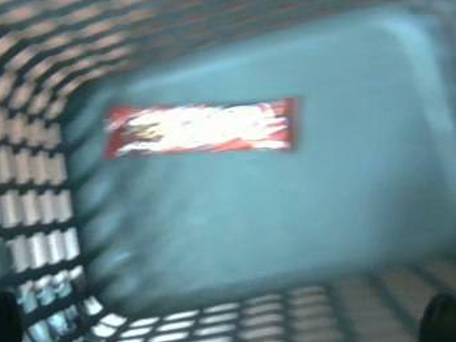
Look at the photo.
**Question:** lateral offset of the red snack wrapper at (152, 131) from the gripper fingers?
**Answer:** Left 6.3 centimeters

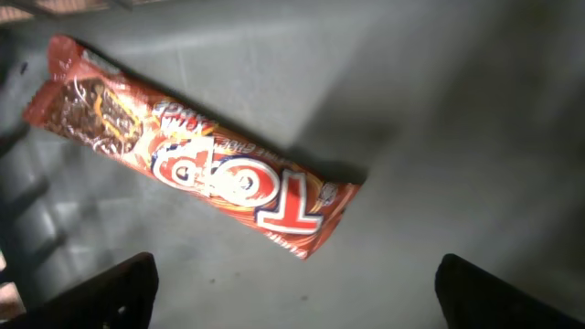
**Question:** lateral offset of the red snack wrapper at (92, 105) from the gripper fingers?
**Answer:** Left 10.3 centimeters

